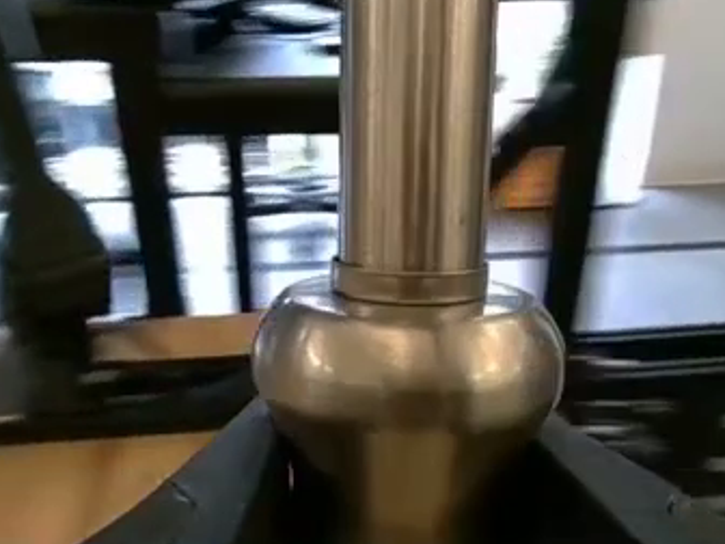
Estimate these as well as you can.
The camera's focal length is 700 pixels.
1. pixel (227, 393) further than 12 inches from cam
yes
2. Pixel (467, 340) or pixel (29, 204): which one is farther away from the camera?
pixel (29, 204)
3. camera to pixel (367, 85) distance pls
(in inches)
3.2 inches
4. Checking: how far is pixel (605, 104) from my camera right now (inches)?
18.6 inches
5. I want to know how far pixel (227, 393) is from pixel (467, 340). (in inches)
18.0 inches
6. Give me the depth of pixel (570, 298). (in inches)
20.5 inches
7. how far is pixel (9, 115) from pixel (605, 104) in real life
(in inches)
15.7 inches
